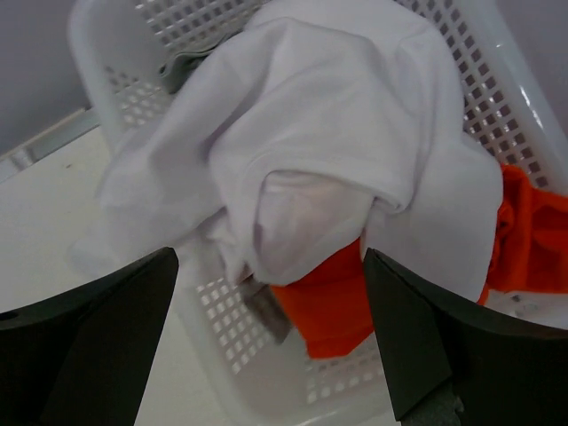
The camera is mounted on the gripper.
### left or right of the jaws: the cloth @ x=326, y=303
[A] left
[B] right
[B]

### Please find the distance between the white lattice basket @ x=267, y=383 and the gripper's fingertips.
[A] 6 inches
[B] 3 inches
[A]

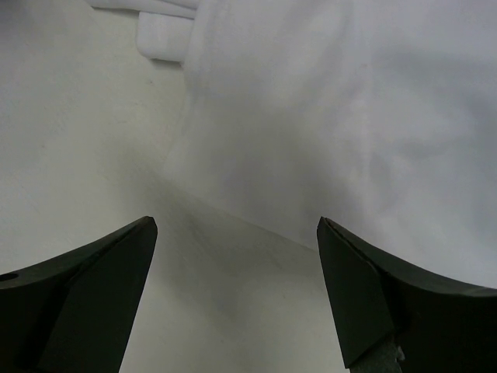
### left or right of the jaws: the cloth @ x=163, y=35
[A] left
[B] right
[A]

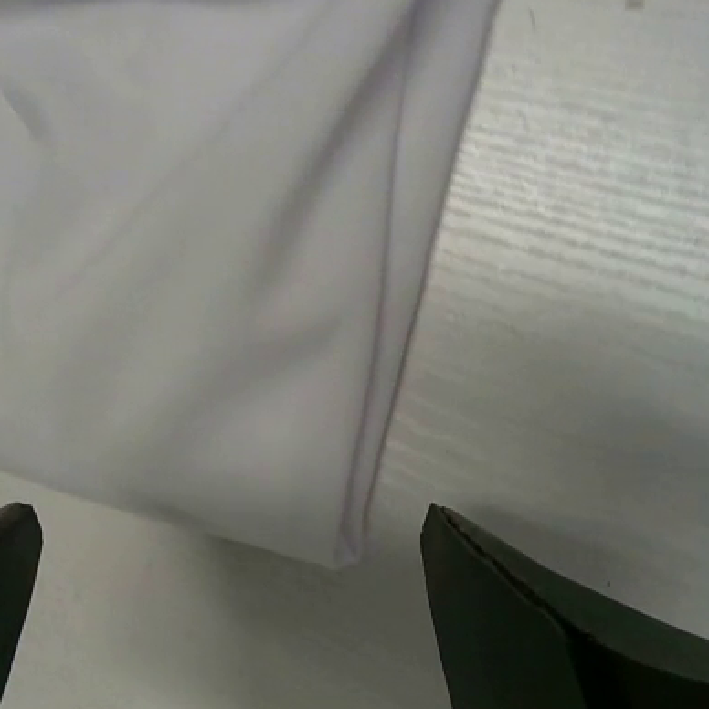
### left or right of the jaws: the cloth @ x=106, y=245
[A] right
[B] left
[B]

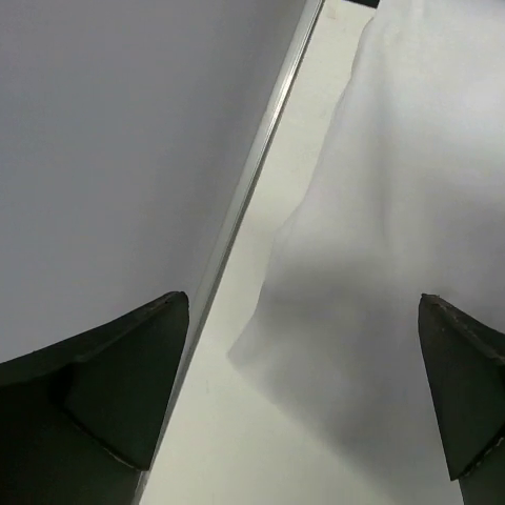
### left or right of the jaws: the cloth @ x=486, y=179
[A] right
[B] left
[A]

